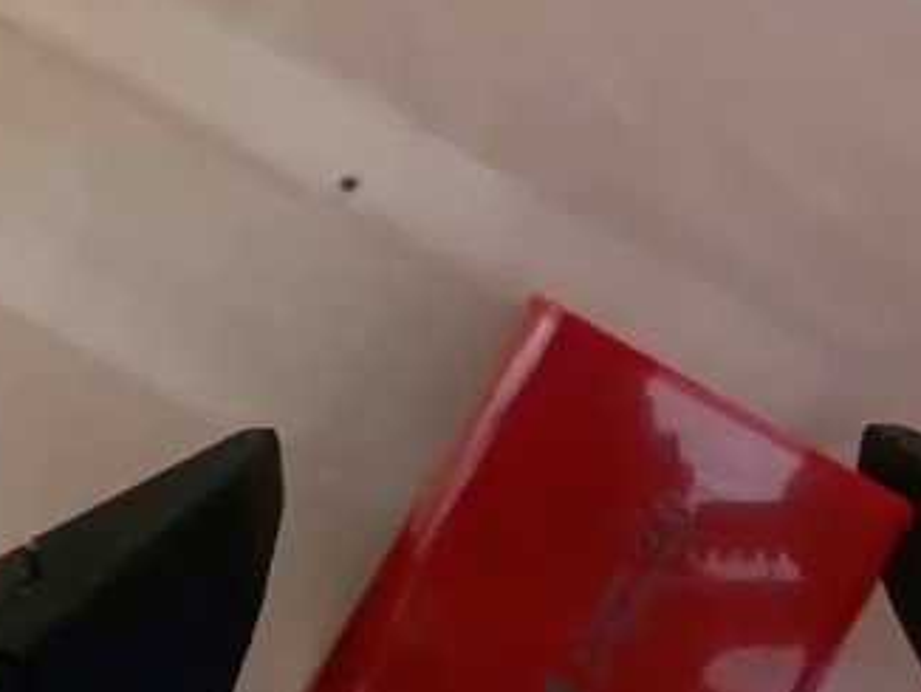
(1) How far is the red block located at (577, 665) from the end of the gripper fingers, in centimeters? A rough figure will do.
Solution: 3 centimeters, roughly.
